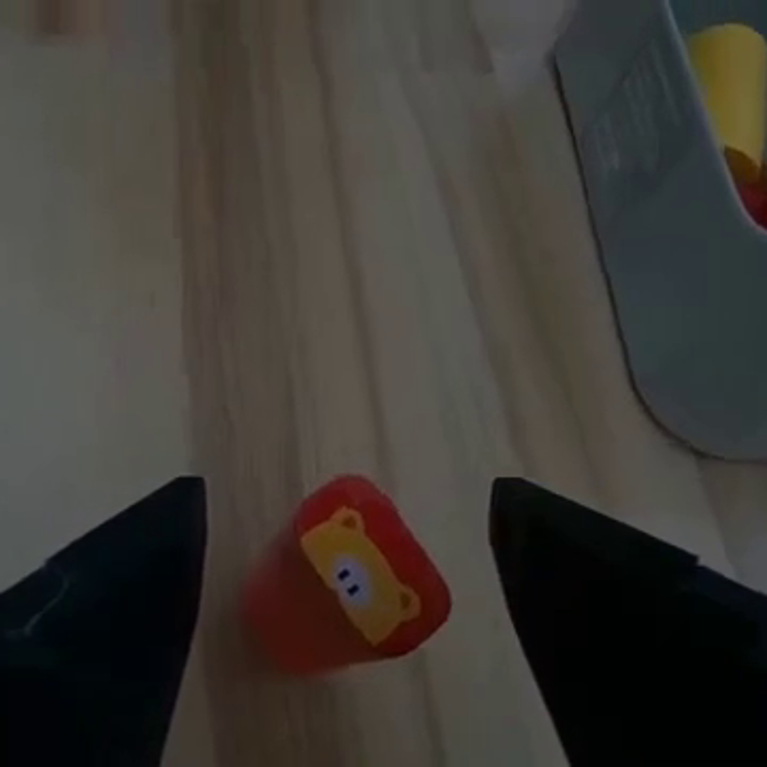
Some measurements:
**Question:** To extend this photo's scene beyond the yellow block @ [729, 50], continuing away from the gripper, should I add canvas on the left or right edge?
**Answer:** Right.

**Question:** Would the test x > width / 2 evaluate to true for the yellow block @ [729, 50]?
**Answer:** Yes.

